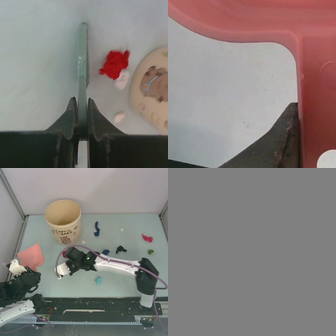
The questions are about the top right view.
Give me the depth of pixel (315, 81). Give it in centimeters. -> 11.7 centimeters
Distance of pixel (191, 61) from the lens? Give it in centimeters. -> 34.1 centimeters
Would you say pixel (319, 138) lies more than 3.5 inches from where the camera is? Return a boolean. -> True
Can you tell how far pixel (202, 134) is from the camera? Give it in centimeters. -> 33.8 centimeters
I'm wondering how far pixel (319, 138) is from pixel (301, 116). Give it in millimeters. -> 10 millimeters
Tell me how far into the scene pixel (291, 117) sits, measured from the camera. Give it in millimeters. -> 127 millimeters
